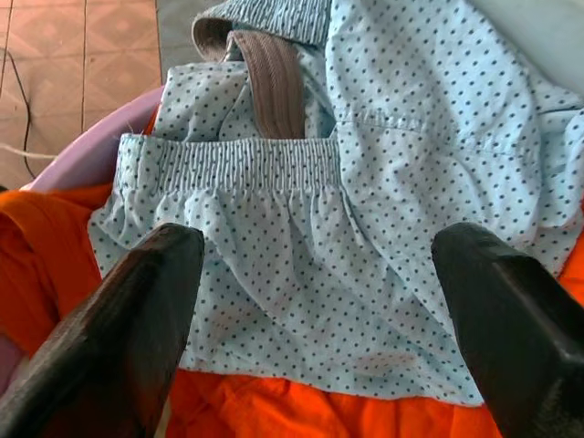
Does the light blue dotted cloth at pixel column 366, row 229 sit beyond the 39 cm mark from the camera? No
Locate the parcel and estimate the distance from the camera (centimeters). Not found
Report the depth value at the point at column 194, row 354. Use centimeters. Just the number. 18.3
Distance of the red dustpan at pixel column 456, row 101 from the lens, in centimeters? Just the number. No red dustpan visible
